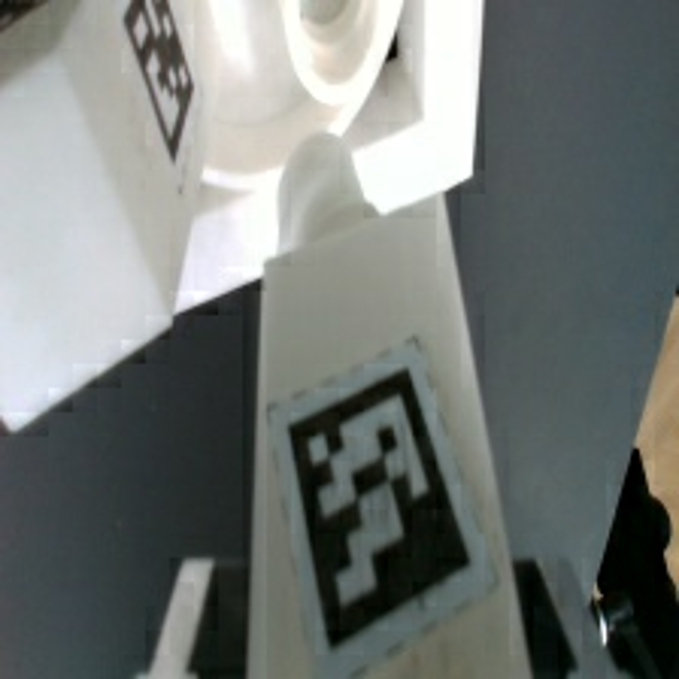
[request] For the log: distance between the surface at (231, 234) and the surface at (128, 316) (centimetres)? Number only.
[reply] 7.4
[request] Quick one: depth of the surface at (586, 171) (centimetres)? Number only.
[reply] 23.5
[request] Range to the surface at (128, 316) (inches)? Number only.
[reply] 3.7
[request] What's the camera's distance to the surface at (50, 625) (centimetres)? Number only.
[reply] 26.3
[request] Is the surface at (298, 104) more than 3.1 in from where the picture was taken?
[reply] yes
